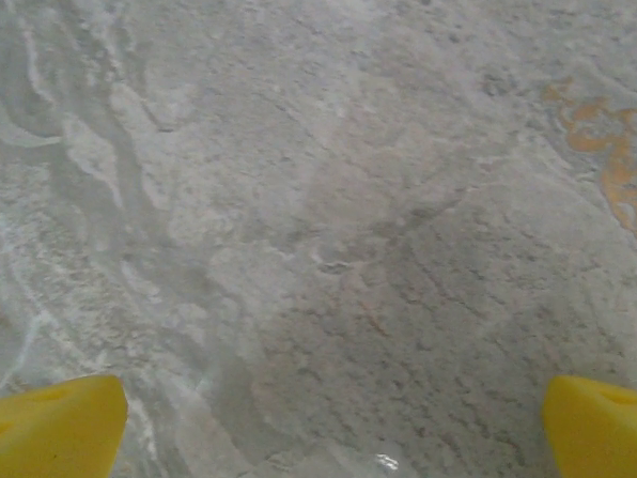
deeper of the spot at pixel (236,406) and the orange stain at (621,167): spot at pixel (236,406)
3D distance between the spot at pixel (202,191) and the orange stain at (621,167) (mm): 104
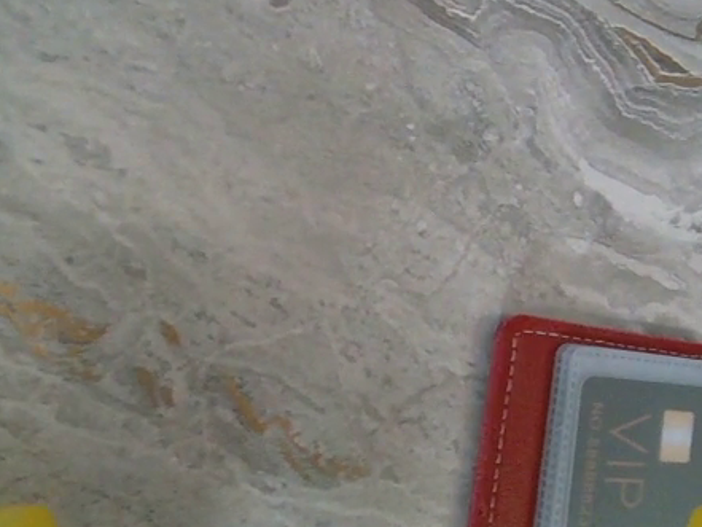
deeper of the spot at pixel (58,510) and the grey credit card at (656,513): grey credit card at (656,513)
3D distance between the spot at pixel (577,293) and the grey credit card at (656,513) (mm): 55
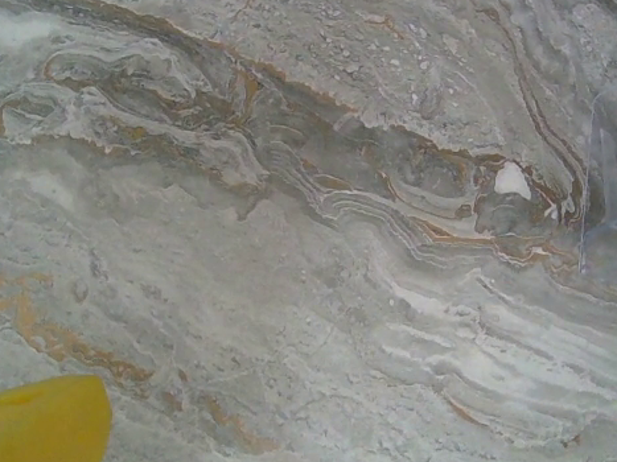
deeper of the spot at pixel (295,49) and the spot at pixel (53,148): spot at pixel (295,49)
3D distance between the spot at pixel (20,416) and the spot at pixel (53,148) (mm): 142
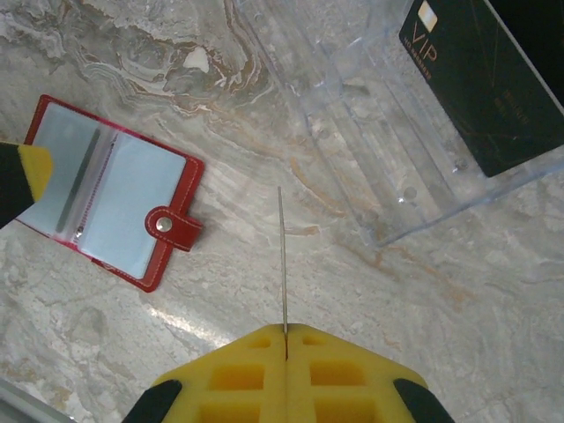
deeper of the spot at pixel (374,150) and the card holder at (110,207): card holder at (110,207)
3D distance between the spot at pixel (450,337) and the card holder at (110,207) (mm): 253
